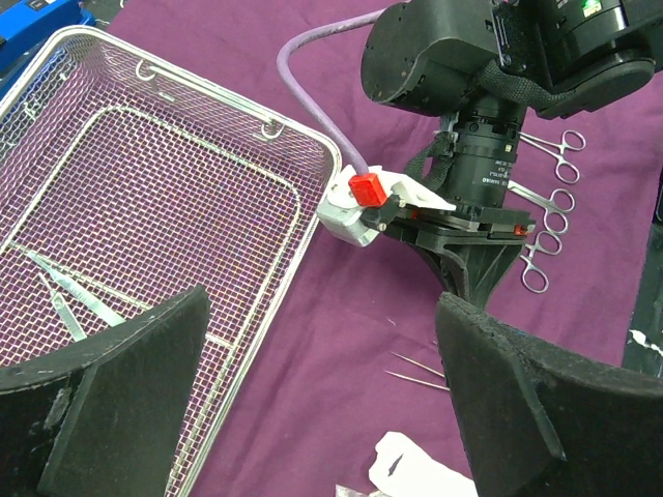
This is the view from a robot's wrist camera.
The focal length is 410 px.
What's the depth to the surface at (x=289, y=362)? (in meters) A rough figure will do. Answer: 0.35 meters.
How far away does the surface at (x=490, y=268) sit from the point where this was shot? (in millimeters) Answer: 323 millimeters.
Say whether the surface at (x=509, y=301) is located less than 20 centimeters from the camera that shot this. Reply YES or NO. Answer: NO.
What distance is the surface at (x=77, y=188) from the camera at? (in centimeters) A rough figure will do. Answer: 35 centimeters.
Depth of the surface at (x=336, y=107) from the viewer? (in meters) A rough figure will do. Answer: 0.41 meters.
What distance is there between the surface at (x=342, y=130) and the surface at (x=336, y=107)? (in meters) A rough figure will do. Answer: 0.03 meters.
